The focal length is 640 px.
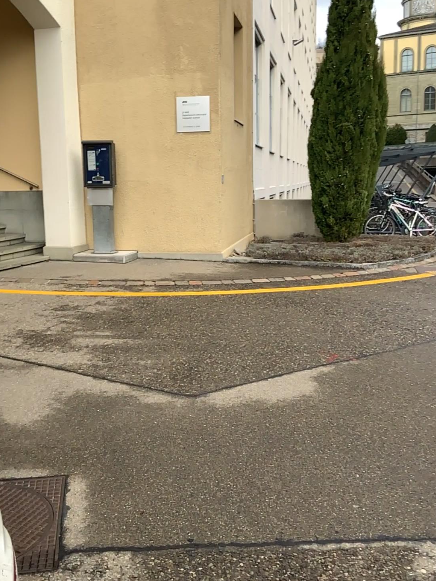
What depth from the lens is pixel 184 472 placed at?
10.5ft

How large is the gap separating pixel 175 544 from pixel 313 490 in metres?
0.75

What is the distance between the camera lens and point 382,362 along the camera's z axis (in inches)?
196

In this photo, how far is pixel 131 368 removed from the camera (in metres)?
4.86

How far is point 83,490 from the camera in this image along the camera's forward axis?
9.82 ft

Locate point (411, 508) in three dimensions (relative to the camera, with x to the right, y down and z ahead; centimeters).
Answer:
(87, 98, 290)

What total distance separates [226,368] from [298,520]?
220cm

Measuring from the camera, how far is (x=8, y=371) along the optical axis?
4.74 meters

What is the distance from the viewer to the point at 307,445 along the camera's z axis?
3.50 meters

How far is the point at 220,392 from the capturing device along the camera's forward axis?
4.37 m

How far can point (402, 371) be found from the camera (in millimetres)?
4749

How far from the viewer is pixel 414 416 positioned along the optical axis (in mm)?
3918

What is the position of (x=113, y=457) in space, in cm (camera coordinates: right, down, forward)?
(-54, 87, 332)

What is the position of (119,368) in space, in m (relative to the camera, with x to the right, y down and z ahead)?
(-0.75, 0.60, 4.85)
